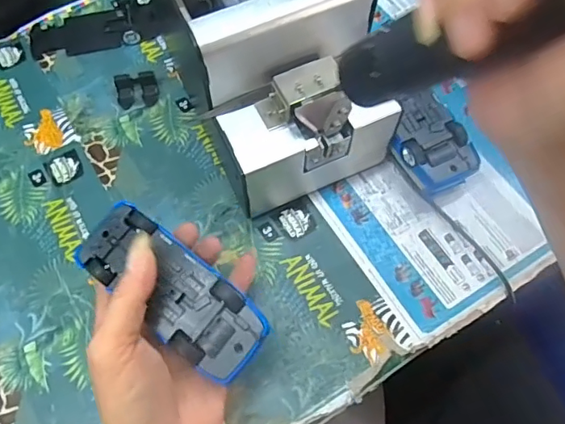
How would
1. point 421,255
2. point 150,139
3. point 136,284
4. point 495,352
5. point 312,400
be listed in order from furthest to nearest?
1. point 495,352
2. point 150,139
3. point 421,255
4. point 312,400
5. point 136,284

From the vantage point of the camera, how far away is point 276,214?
0.410 metres

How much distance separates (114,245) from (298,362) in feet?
0.498

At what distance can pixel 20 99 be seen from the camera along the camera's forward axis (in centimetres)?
45.0

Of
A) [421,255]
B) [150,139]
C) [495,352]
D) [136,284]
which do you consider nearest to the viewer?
[136,284]

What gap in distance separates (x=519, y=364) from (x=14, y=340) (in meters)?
0.514

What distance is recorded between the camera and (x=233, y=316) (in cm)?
30.5

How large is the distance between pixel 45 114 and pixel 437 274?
36.4 cm

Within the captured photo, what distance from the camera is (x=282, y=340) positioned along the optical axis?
1.212 ft

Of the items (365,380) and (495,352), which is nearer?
(365,380)

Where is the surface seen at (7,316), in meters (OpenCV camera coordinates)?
(-0.207, 0.078, 0.374)

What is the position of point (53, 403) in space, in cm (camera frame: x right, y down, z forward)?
(-16.0, 13.3, 35.1)

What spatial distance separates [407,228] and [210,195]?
0.161 metres

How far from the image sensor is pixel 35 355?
0.365 m

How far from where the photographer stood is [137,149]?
433 millimetres

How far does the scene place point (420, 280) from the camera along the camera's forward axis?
38.9 cm

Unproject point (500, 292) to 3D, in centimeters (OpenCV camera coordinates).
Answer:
(16.0, 5.9, 38.5)

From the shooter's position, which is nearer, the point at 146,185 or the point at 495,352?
the point at 146,185

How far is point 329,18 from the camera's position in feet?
1.118

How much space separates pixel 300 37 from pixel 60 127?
9.36 inches

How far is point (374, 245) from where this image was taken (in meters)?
0.400

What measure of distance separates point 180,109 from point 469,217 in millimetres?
263

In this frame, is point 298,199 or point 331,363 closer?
point 331,363
